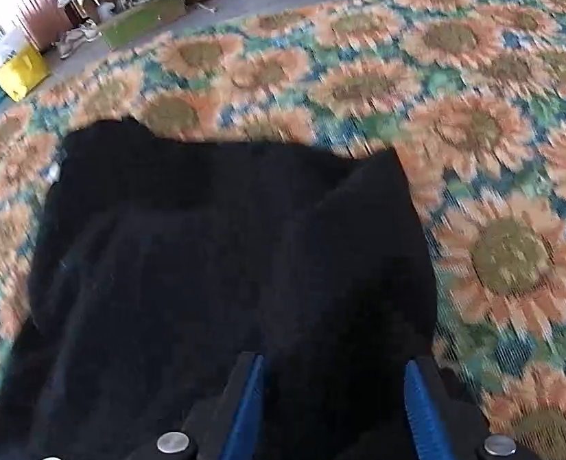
The surface at (114, 90) — depth?
0.342 meters.

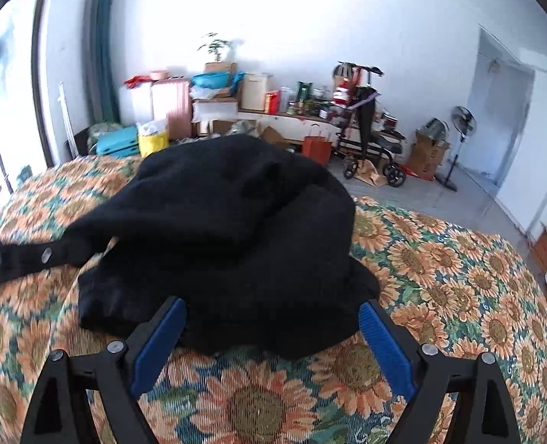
The surface at (160, 128) — depth?
1.877 meters.

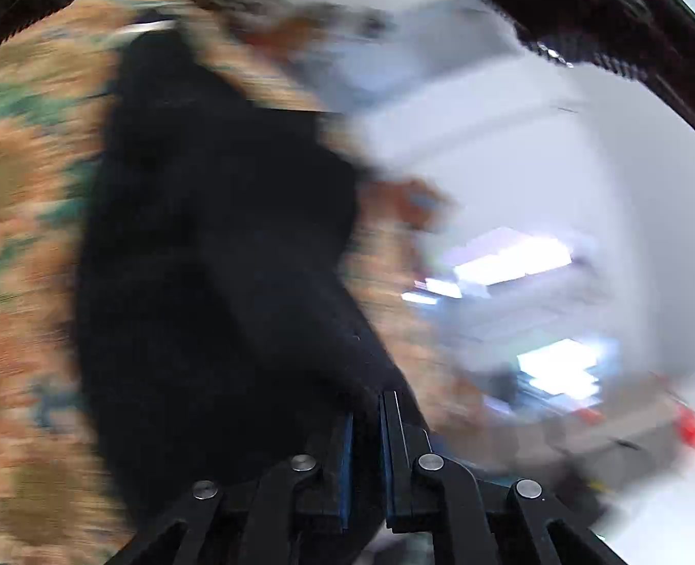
The surface at (314, 58) — depth?
2.592 meters.

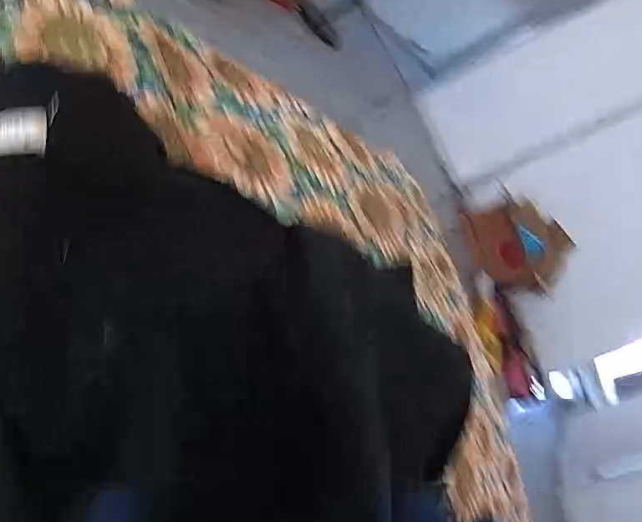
The surface at (549, 107) — depth?
3.358 meters.

